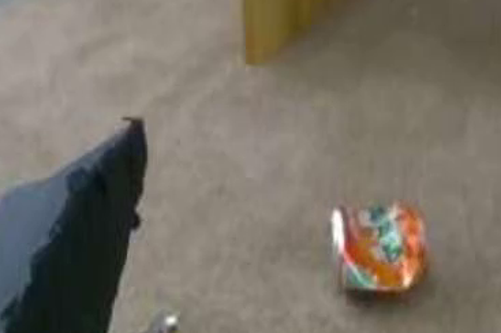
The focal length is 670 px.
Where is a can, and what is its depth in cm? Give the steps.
Pixel: (380, 247)
Edge pixels: (334, 255), (425, 245)
Apparent size = √((425 − 334)² + (255 − 245)²) = 92 px
True size ≈ 9.3 cm
Distance from the camera = focal length × true size / apparent size = 670 × 9.3 / 92 = 67.7 cm
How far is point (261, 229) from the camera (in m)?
0.772
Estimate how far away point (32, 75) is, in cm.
107.4
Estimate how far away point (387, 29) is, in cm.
117.3
